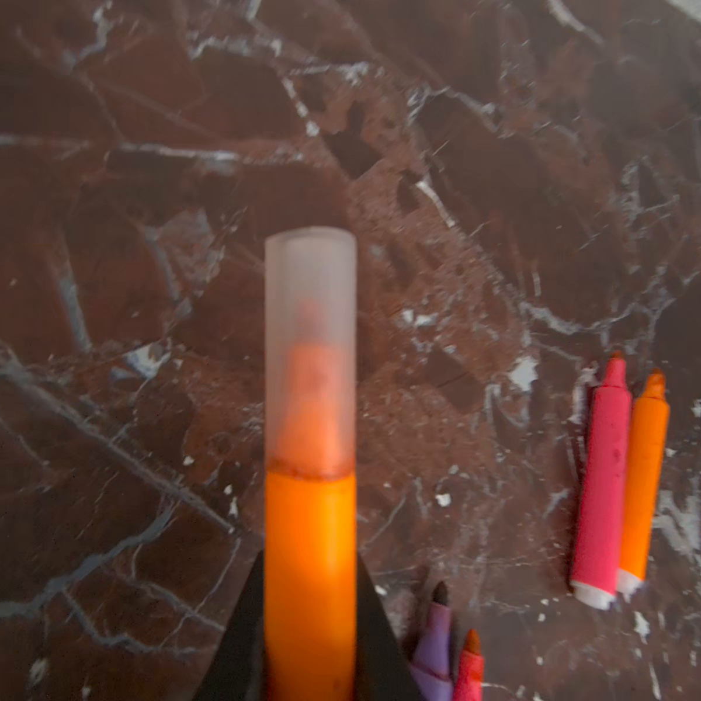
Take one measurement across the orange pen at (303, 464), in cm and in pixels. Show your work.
Actual size ≈ 1.4 cm
Opposite edges: (266, 464), (354, 464)
Apparent size = 354 − 266 = 88 px
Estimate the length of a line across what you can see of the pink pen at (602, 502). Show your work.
Actual size ≈ 12.0 cm
Opposite edges: (590, 605), (620, 355)
Apparent size = √((620 − 590)² + (605 − 355)²) = 252 px
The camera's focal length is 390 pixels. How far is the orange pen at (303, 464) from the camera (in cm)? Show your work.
Depth = focal length × actual size / apparent size = 390 × 1.4 / 88 = 6.2 cm
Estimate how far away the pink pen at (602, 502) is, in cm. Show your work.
Depth = focal length × actual size / apparent size = 390 × 12.0 / 252 = 18.6 cm
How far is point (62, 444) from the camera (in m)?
0.112
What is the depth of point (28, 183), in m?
0.125
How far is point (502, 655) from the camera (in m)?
0.154
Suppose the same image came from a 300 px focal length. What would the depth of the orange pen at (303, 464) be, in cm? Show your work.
Depth = focal length × actual size / apparent size = 300 × 1.4 / 88 = 4.8 cm
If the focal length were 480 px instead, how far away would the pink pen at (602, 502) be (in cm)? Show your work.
Depth = focal length × actual size / apparent size = 480 × 12.0 / 252 = 22.9 cm
